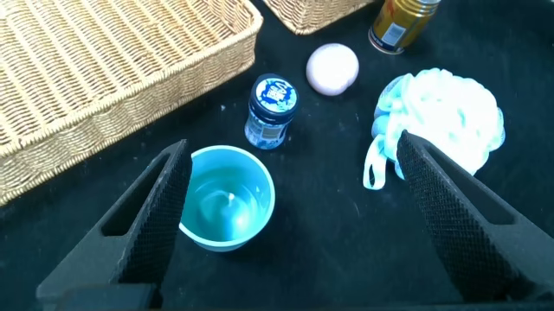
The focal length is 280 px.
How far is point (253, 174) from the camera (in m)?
0.247
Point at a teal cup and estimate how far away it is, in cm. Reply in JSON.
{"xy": [229, 199], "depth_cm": 29.6}
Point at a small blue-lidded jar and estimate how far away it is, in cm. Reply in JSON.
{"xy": [273, 95], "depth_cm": 27.2}
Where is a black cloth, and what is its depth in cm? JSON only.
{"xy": [341, 253], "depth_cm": 29.8}
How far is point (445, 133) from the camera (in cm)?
28.7
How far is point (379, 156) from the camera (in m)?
0.327
